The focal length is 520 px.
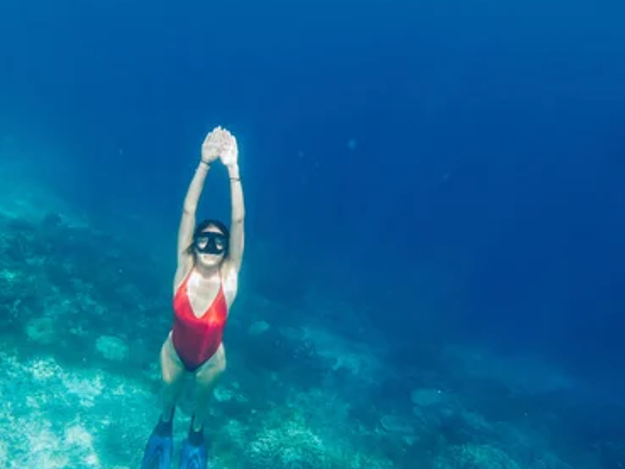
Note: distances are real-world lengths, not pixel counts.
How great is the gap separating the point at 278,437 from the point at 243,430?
699 millimetres

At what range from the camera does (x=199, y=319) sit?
5093 millimetres

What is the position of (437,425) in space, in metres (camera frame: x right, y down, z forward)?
(3.19, 5.01, 13.68)

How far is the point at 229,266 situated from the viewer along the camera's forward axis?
5.24m

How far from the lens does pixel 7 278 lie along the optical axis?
11703 millimetres

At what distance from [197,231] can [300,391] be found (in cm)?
892

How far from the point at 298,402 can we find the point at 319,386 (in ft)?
5.23

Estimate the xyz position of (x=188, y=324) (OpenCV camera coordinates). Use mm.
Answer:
(-1282, 931, 5137)

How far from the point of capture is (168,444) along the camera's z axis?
6341 mm

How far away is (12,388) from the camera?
854 cm

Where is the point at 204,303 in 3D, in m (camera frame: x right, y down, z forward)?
(-1.11, 0.71, 5.11)

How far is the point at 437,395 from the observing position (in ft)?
53.9

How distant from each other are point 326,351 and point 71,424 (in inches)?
404

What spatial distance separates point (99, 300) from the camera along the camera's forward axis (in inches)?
509

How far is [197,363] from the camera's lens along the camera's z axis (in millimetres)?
5472

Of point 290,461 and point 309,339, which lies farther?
point 309,339

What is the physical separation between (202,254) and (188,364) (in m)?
1.37

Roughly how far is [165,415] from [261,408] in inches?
187

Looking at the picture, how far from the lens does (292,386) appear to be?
42.9 ft
